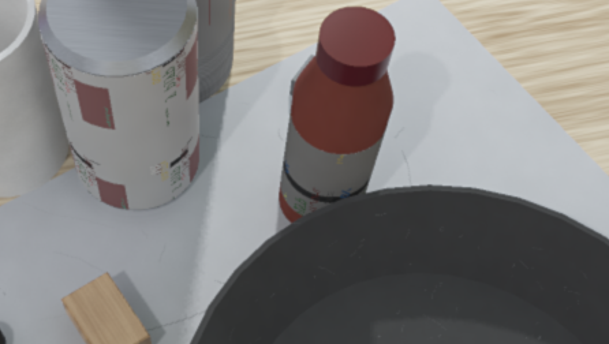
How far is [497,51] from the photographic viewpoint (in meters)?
0.525

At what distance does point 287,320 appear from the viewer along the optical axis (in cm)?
42.0

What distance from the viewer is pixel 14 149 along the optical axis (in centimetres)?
41.4

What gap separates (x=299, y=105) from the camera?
14.89 inches

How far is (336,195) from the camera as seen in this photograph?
418 mm

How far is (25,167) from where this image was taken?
43.0 centimetres

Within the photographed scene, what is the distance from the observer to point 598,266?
1.375 feet

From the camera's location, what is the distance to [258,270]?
0.397 meters
